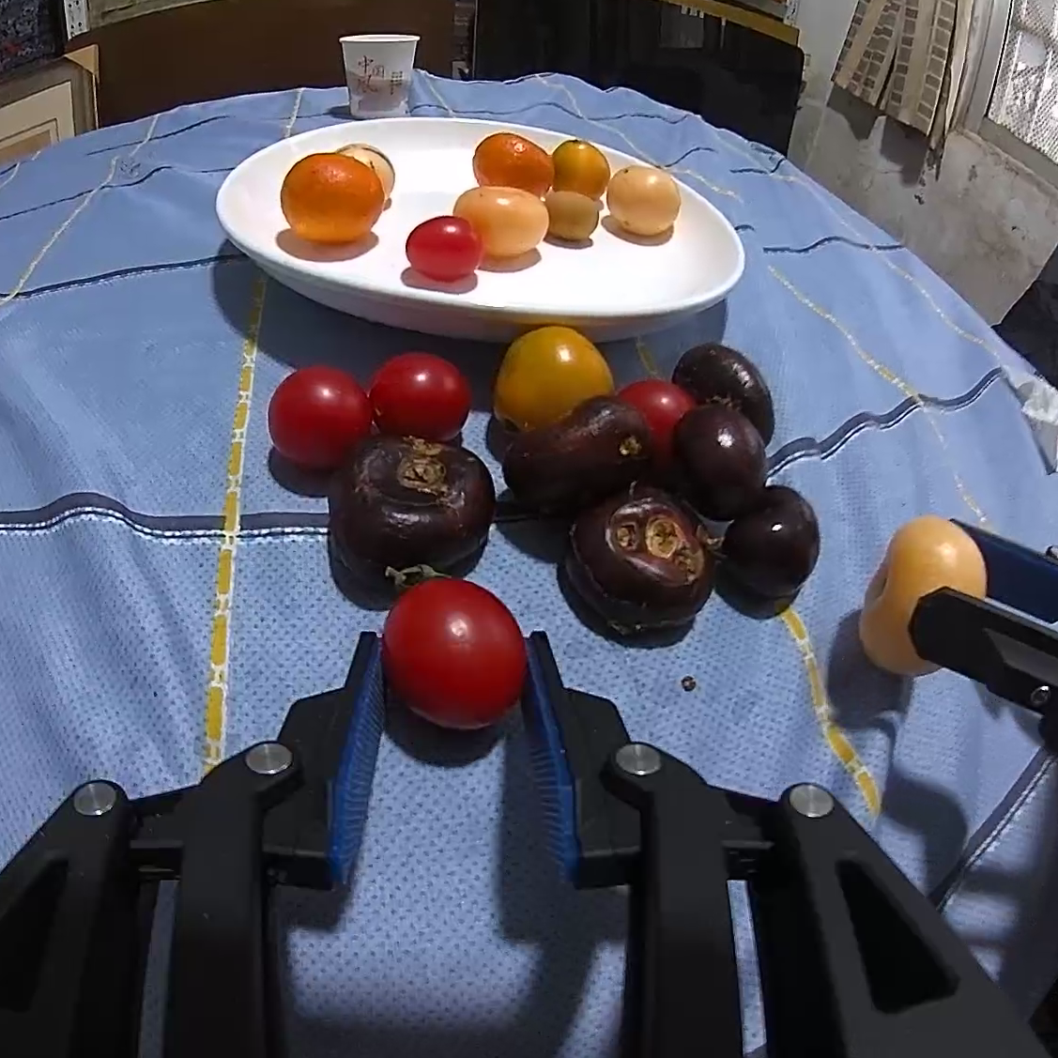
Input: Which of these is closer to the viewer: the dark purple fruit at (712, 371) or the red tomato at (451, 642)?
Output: the red tomato
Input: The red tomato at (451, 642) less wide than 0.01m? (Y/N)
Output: N
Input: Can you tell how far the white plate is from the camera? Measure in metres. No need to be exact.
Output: 0.24m
